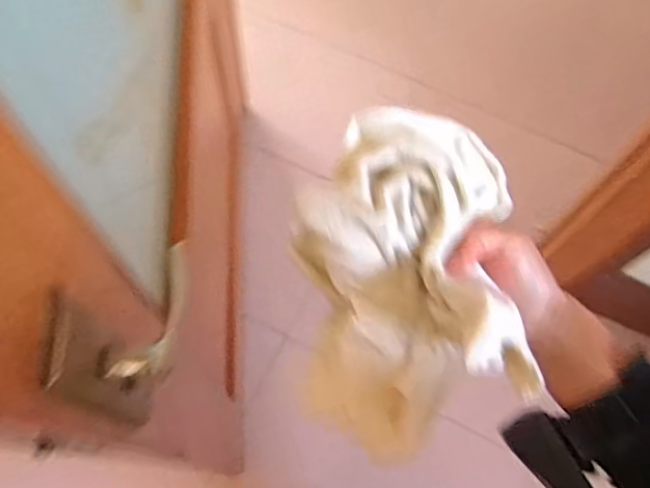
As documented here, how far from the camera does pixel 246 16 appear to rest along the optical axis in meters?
2.515

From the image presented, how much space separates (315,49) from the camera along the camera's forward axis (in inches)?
93.53

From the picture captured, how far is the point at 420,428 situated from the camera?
415 millimetres

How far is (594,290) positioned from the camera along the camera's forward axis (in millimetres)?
1309

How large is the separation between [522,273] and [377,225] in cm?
10.0

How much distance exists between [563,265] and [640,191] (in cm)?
27.5

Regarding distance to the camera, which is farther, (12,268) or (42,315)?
(42,315)

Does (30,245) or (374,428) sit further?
(374,428)

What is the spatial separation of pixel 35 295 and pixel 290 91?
2.307m

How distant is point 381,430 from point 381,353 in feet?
0.186

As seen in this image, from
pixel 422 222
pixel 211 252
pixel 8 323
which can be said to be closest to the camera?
pixel 8 323

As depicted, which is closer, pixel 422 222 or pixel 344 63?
pixel 422 222

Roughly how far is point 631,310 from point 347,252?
1114 millimetres

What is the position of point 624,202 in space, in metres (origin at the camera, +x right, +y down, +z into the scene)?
(0.528, -0.072, 1.064)

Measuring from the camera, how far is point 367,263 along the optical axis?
394 mm

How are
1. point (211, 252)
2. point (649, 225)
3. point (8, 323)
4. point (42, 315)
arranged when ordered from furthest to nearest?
point (211, 252) → point (649, 225) → point (42, 315) → point (8, 323)

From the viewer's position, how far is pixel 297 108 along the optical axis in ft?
8.278

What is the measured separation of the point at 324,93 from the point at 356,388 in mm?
2184

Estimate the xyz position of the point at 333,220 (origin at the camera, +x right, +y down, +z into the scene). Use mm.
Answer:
(6, -15, 390)

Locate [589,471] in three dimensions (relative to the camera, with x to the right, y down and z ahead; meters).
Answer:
(0.170, 0.147, 0.388)

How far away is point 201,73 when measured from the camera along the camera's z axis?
1.087m

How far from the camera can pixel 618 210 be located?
1.087 meters

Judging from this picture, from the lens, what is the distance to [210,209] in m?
1.238
